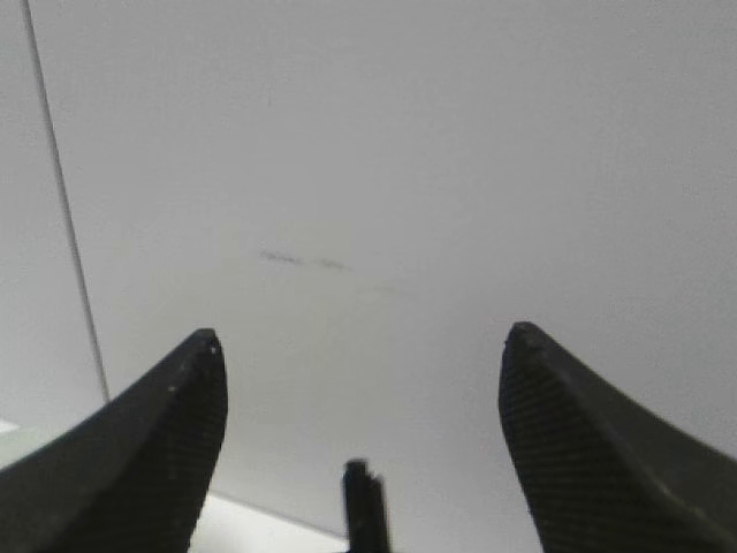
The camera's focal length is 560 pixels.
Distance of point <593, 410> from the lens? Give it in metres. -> 0.085 m
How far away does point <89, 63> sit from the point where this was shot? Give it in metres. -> 0.304 m
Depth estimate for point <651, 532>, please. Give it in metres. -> 0.065 m
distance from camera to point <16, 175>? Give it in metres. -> 0.347 m
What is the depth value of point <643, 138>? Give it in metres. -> 0.226 m
